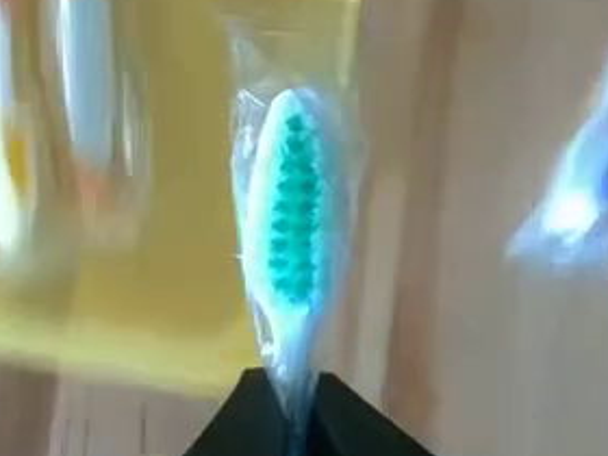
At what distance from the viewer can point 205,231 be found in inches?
7.75

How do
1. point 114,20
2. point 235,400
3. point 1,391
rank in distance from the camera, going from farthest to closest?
point 114,20
point 1,391
point 235,400

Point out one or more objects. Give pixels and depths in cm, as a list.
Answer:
- wrapped green brush (287, 203): 9.8 cm

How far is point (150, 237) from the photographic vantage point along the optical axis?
194 millimetres

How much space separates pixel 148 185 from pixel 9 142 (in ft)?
0.134

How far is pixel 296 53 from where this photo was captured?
0.697 ft

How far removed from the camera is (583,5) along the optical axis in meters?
0.230

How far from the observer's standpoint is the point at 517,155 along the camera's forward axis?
217 millimetres

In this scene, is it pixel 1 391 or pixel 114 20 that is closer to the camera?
pixel 1 391

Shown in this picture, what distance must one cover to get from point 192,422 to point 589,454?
11.2cm

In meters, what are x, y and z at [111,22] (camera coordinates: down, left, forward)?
(-0.059, 0.056, 0.206)

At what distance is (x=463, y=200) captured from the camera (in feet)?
0.693

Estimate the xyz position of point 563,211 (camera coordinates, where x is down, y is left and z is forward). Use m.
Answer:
(-0.004, -0.074, 0.214)

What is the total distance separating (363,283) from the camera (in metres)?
0.202

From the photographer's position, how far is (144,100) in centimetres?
20.3

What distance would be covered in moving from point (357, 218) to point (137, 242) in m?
0.063

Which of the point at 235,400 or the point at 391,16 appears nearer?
the point at 235,400

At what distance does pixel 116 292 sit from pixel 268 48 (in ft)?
0.274
